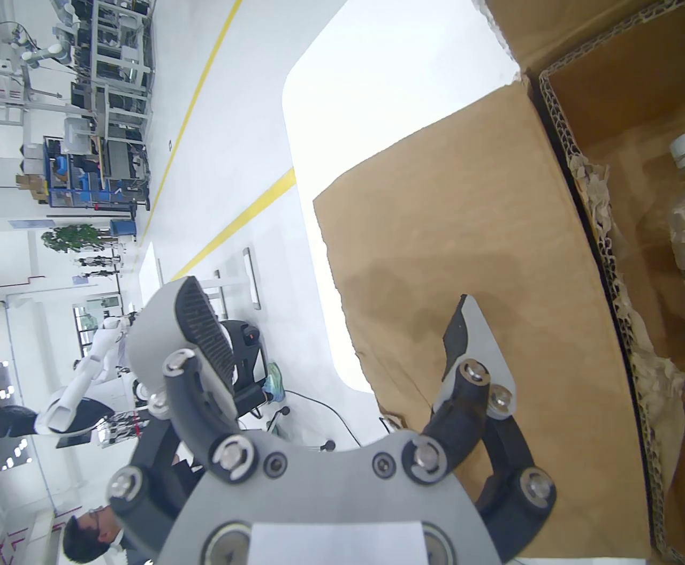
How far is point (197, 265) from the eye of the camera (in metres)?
2.818

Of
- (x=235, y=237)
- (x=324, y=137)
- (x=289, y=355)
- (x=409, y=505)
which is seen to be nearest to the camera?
(x=409, y=505)

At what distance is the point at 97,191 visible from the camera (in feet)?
13.084

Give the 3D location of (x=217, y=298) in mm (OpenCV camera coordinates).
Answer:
(-1133, 130, 2472)

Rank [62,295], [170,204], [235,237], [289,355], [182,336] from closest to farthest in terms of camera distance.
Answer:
[182,336]
[289,355]
[235,237]
[170,204]
[62,295]

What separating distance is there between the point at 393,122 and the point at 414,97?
3.7cm

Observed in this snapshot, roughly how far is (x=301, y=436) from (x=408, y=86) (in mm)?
1971

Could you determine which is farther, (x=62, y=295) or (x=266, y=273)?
(x=62, y=295)

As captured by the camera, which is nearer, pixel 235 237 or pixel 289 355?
pixel 289 355

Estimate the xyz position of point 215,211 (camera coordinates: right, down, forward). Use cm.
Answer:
(-106.3, -66.1, 227.7)

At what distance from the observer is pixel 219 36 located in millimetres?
1830

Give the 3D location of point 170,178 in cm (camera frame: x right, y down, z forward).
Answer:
(-206.6, -134.3, 315.1)

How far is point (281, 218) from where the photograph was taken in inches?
62.22

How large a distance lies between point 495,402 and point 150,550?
9.8cm

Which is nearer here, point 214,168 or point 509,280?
point 509,280

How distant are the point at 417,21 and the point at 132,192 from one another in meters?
5.237

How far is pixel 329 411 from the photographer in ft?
4.902

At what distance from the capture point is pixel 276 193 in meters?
1.585

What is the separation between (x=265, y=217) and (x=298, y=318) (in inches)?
27.95

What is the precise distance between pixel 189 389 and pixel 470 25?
0.395 meters

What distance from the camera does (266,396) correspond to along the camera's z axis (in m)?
1.757

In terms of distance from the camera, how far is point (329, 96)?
39.9cm

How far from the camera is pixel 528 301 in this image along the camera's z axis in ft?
0.398
